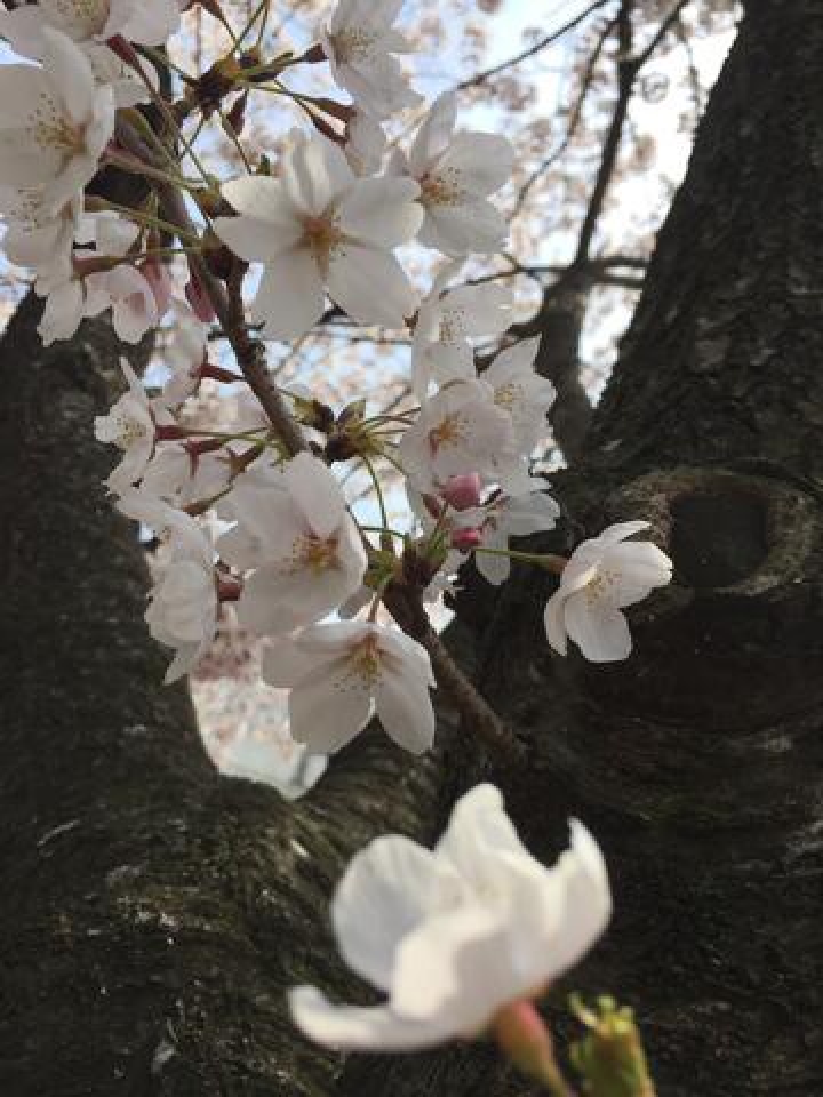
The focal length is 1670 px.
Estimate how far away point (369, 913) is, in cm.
16.7
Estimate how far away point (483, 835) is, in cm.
17.4
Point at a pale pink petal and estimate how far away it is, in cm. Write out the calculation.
Position in the image: (387, 903)
Opposite edges: (350, 967), (419, 846)
Size in pixels = sqrt((419 - 350)**2 + (967 - 846)**2) = 139 px
Physical size ~ 1.4 cm
Depth = focal length * physical size / size in pixels = 1670 * 1.4 / 139 = 16.8 cm
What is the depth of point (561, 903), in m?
0.159
